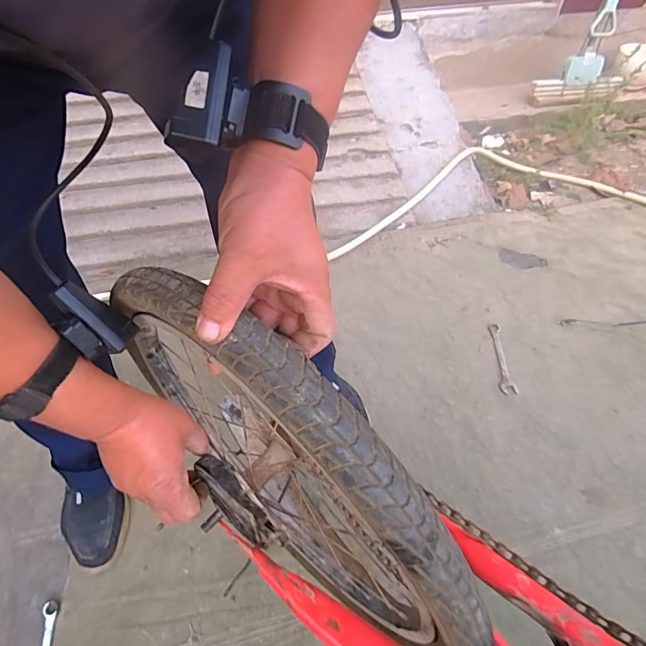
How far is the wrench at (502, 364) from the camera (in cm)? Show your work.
Opposite edges: (489, 324), (510, 395)
True span across the line of sight ~ 16.6 cm
Span in the image = sqrt((510 - 489)**2 + (395 - 324)**2) = 74 px
Focal length ~ 420 px
Distance = focal length * true span / span in the image = 420 * 16.6 / 74 = 94.2 cm
